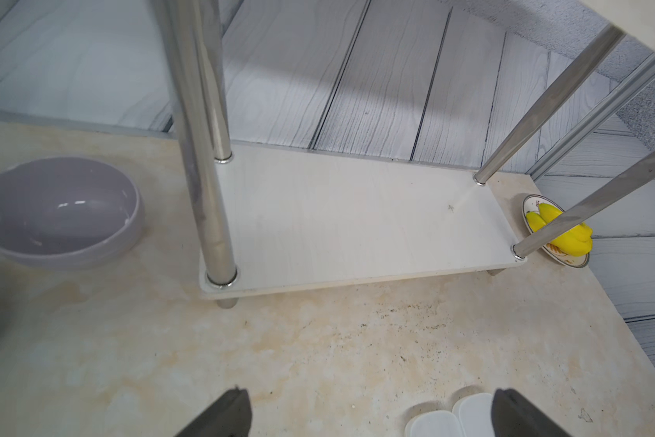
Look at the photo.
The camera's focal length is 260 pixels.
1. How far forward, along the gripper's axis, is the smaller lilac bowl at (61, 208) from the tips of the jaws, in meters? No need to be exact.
0.20 meters
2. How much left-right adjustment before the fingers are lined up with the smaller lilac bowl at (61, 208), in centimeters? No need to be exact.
left 31 centimeters
